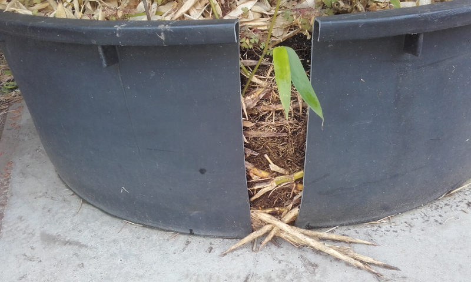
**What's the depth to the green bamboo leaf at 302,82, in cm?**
106.3cm or so.

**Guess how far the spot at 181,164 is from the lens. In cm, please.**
It's roughly 127.1cm from the lens.

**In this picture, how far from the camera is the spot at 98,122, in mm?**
Its depth is about 1266mm.

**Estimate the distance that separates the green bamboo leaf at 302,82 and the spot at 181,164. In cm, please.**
Somewhere around 33.9cm.

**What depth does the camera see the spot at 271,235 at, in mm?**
About 1343mm from the camera.

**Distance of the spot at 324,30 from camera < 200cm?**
Yes.

